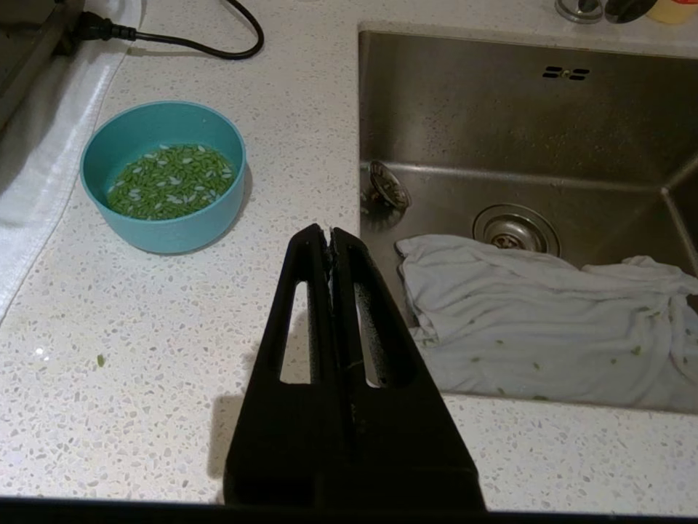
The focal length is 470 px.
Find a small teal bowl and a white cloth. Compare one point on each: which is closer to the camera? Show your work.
Small teal bowl: at (153, 124), depth ≈ 35.7 cm
White cloth: at (540, 328), depth ≈ 55.2 cm
Depths: 35.7 < 55.2
Closer: small teal bowl
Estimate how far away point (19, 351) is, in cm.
30.9
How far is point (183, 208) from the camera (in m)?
0.35
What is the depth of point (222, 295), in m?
0.33
